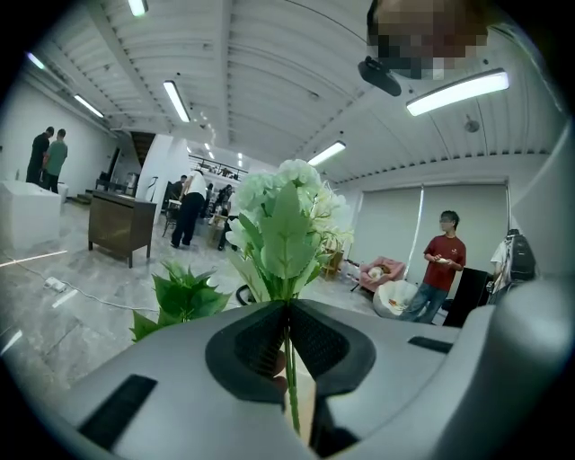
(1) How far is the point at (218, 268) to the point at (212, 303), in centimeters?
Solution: 196.4 cm
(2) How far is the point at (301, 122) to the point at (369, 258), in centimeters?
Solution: 330.0 cm
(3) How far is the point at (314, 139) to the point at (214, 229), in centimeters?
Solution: 312.9 cm
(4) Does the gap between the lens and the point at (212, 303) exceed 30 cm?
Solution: No
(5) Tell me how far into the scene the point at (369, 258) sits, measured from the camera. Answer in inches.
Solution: 116.3 in
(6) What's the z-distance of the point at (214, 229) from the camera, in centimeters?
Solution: 323.4 cm
